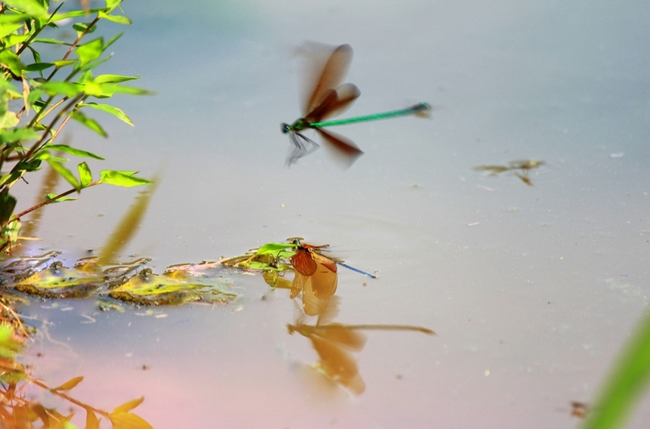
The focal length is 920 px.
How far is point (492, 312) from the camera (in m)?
0.26
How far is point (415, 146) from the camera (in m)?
0.37
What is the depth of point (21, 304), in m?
0.26
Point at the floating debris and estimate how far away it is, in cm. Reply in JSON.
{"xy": [514, 168], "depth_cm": 34.8}
